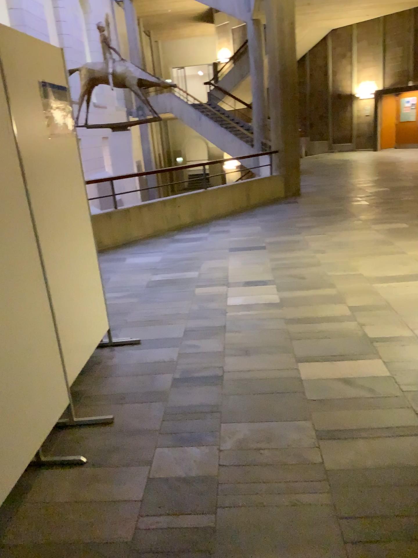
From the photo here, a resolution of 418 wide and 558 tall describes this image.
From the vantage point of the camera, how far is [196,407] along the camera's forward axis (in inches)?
97.4

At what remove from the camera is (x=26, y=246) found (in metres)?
2.07

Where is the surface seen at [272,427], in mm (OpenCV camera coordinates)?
(312, 750, 2256)

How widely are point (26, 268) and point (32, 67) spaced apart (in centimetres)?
107

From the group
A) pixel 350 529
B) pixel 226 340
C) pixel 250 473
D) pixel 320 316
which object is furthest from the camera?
pixel 320 316

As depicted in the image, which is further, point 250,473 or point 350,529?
point 250,473

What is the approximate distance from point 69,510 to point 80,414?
0.67m

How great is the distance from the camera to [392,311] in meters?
3.43

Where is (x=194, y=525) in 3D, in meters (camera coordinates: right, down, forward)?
(-0.05, 0.94, 1.74)

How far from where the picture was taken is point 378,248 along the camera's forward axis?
4930 mm

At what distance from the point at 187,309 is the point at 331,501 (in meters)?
2.25

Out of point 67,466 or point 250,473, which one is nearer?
point 250,473

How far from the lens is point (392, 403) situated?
2.35m

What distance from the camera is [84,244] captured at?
3039mm

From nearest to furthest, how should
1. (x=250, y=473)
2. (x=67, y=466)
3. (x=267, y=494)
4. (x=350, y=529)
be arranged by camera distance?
(x=350, y=529) < (x=267, y=494) < (x=250, y=473) < (x=67, y=466)

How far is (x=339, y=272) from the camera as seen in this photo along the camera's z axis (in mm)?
4375

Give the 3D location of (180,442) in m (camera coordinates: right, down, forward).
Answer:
(-0.13, 0.81, 2.20)

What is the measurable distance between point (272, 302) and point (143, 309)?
1.09 m

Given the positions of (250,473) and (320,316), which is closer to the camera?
(250,473)

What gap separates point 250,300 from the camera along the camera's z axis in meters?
3.91

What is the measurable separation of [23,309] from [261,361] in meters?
1.48

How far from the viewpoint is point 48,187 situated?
8.08 feet

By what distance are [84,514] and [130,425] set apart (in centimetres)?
57
